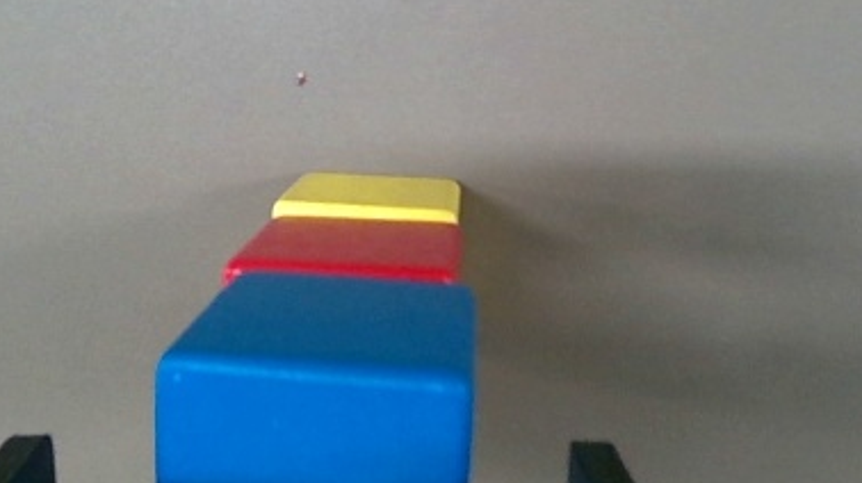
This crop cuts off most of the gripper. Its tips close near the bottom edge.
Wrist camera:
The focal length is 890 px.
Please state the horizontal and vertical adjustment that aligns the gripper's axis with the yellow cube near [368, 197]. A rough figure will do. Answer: 1 cm to the right; 4 cm up
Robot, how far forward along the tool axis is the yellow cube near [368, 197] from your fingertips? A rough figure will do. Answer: 9 cm
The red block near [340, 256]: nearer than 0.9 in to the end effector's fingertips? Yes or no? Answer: no
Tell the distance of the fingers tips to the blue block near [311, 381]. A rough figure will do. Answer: 4 cm
